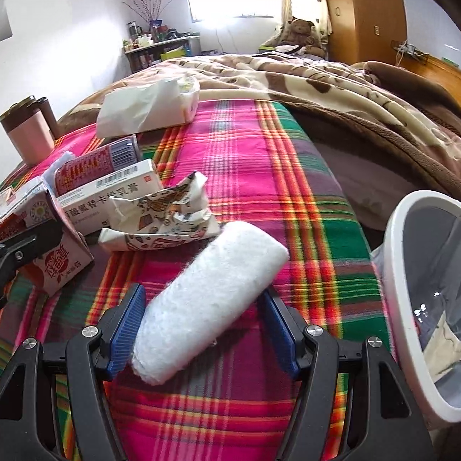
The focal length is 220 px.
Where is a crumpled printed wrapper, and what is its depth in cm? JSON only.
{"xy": [165, 217], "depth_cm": 14.4}
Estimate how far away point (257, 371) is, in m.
0.095
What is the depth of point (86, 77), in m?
1.296
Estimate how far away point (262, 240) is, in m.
0.115
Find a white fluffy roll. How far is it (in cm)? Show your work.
Position in the image: (204, 300)
Endpoints: (176, 277), (228, 328)
Span in the image = sqrt((228 - 176)^2 + (328 - 277)^2) = 73 px
Physical span ≈ 3.7 cm
Distance = focal length * physical span / span in the image = 220 * 3.7 / 73 = 11.2 cm
